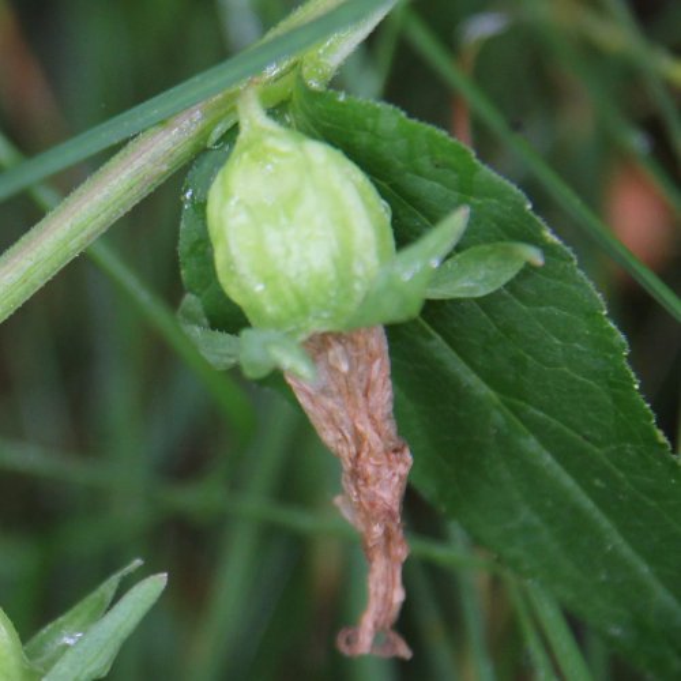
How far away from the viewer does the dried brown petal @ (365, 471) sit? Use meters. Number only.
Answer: 0.108
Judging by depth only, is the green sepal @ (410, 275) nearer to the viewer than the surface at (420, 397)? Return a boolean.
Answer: true
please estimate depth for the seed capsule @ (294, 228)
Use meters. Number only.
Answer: 0.102
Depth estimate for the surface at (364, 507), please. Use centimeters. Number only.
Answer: 10.9
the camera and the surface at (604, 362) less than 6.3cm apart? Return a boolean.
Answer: false
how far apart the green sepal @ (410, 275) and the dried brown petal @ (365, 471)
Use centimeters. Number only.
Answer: 1.4
